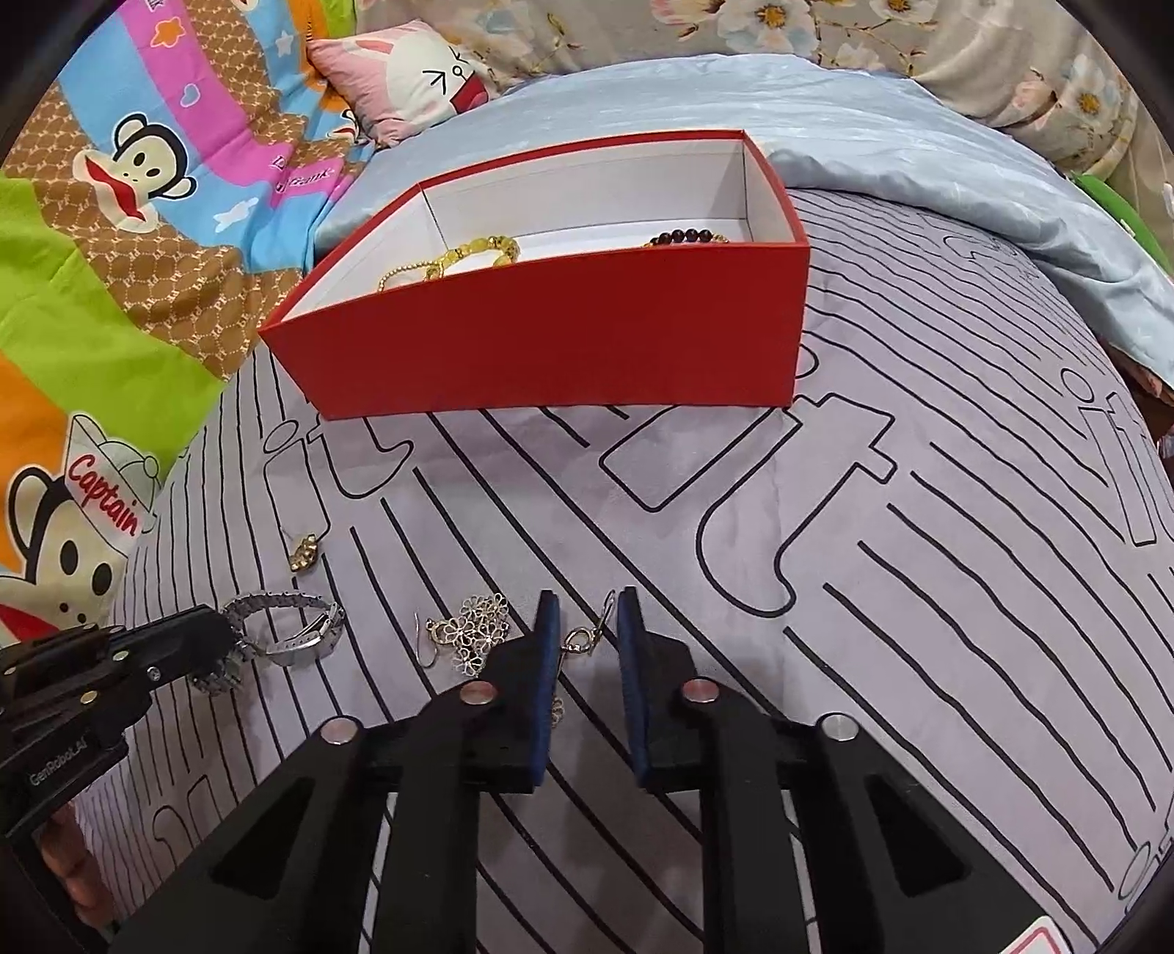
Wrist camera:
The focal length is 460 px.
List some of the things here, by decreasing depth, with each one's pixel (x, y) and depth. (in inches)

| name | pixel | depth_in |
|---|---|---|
| gold bracelet | [509, 248] | 10.4 |
| gold earring | [304, 555] | 6.4 |
| silver earring | [482, 623] | 5.3 |
| silver earring | [579, 641] | 5.1 |
| red box | [668, 268] | 4.6 |

